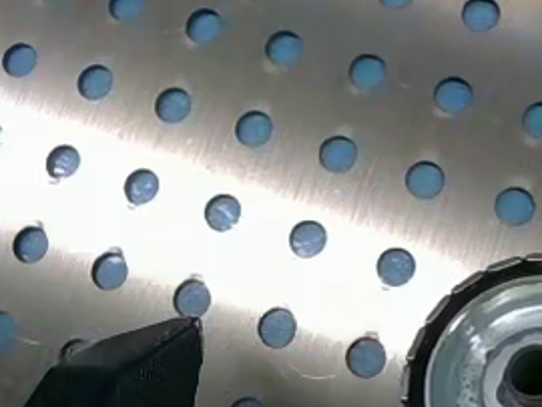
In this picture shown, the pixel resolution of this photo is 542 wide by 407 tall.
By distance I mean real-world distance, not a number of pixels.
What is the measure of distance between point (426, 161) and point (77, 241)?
0.231ft

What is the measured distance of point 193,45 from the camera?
17.0cm

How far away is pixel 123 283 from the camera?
159mm

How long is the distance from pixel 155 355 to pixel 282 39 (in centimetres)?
9.5

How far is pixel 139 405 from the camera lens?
0.08 meters

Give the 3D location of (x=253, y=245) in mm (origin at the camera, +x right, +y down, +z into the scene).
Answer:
(-3, 8, 156)

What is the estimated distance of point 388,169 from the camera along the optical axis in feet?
0.51

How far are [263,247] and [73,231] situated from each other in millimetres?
39

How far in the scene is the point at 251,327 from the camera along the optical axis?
0.15m

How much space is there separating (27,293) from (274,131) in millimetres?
58

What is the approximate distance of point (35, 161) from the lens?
6.68 inches

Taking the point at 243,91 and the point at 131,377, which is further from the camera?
the point at 243,91

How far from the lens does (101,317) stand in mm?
159

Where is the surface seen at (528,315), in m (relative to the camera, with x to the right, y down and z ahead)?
(0.038, 0.016, 0.112)

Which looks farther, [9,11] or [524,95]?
[9,11]

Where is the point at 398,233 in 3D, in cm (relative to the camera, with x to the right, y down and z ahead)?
(2.4, 0.6, 15.1)

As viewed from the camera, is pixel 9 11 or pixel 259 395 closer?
pixel 259 395

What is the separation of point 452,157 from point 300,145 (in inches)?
1.19

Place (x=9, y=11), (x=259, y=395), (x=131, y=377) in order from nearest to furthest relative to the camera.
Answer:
(x=131, y=377) → (x=259, y=395) → (x=9, y=11)

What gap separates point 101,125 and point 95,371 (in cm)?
9.6

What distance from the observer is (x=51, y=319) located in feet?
0.53

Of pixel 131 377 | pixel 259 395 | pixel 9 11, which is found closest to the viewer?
pixel 131 377

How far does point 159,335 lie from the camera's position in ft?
0.31
